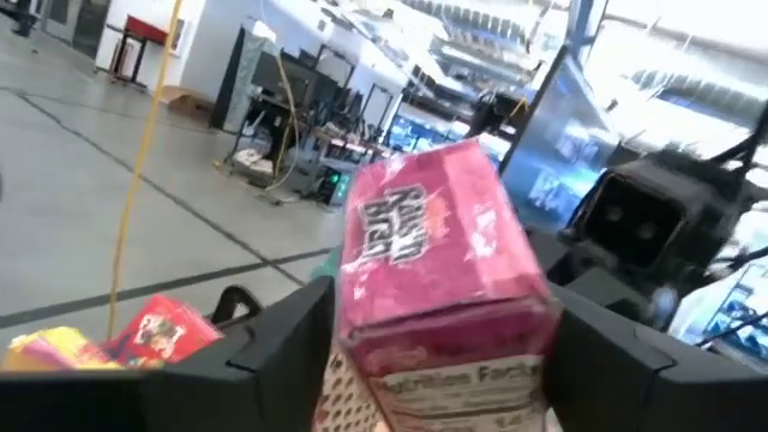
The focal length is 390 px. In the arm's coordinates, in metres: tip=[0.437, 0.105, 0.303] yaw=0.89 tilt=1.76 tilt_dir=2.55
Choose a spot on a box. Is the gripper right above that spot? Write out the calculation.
Box: at (438, 264)
Where the gripper would land: (423, 288)
Error right in the picture ≈ -0.004 m
Error up in the picture ≈ -0.024 m, ignoring height (the point only appears above the landing spot because of the viewpoint)
Picture right, in the arm's axes = (cos(yaw), sin(yaw)) = (cos(0.89), sin(0.89)) = (0.629, 0.777)
Picture up, in the arm's axes = (-sin(yaw), cos(yaw)) = (-0.777, 0.629)
Move = error right · picture right + error up · picture up = -0.004 · (0.629, 0.777) + (-0.024) · (-0.777, 0.629) = (0.016, -0.018) m
Target = tip + move = (0.437, 0.105) + (0.016, -0.018) = (0.453, 0.087) m
Distance to move = √(0.016² + (-0.018)²) = 0.024 m
Lined up (within 0.02 m)? 0.024 ≥ 0.02, so no
